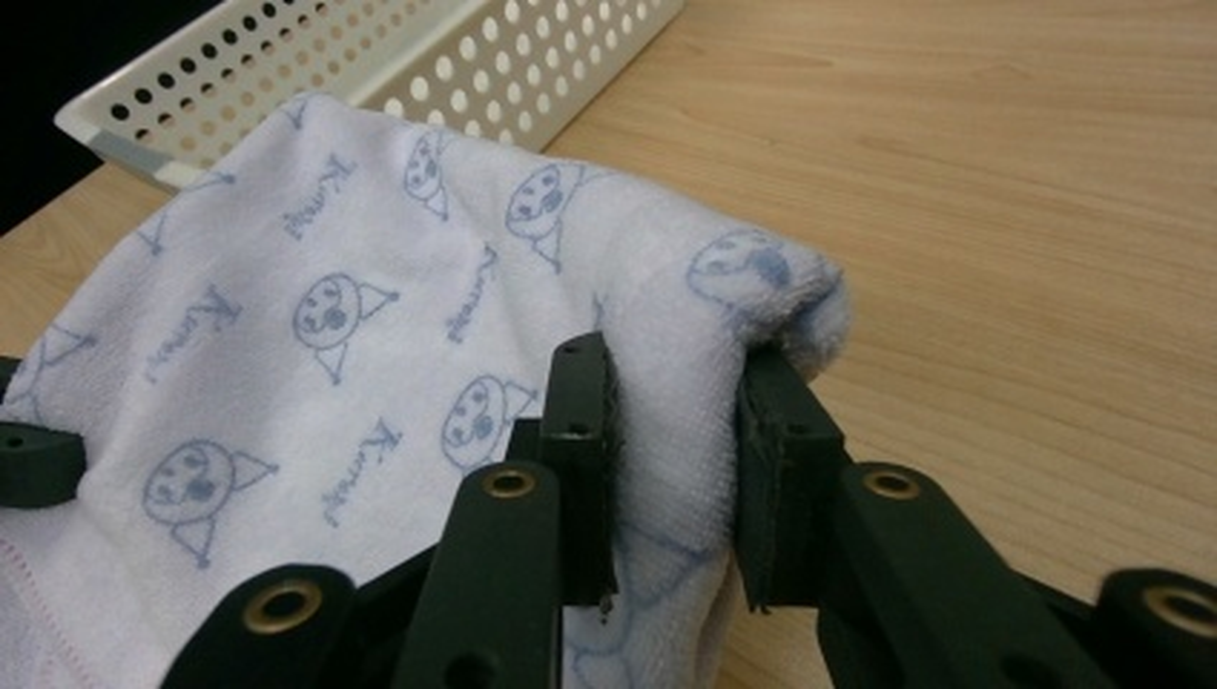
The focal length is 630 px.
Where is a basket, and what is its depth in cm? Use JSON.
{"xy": [489, 67], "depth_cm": 27.2}
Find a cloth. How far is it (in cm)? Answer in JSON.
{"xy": [288, 360], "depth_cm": 16.4}
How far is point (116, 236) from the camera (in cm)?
39.9
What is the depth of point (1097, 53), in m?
0.258
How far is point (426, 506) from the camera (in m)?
0.126
